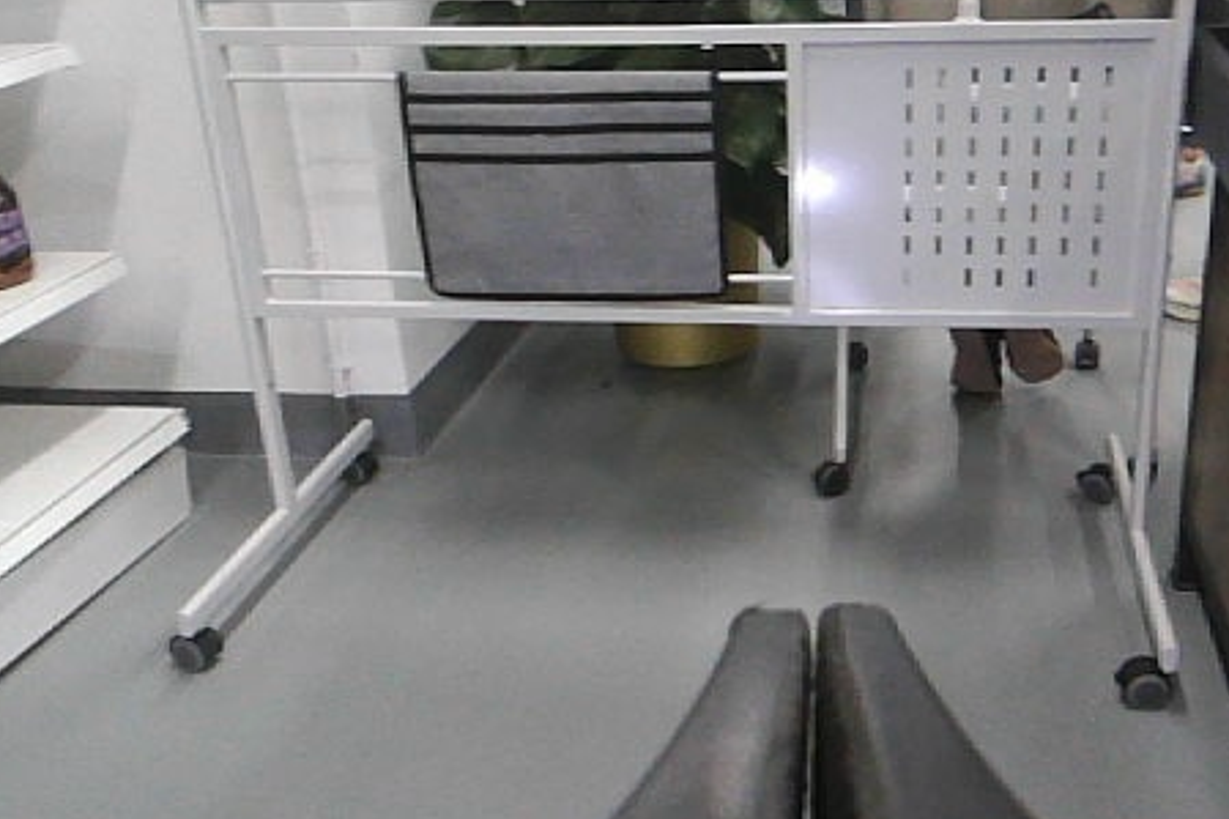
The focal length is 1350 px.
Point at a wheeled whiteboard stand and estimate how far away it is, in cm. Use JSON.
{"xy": [978, 162], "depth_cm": 166.8}
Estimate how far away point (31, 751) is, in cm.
162.3
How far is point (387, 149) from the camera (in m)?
2.156
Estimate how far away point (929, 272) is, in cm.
173.2
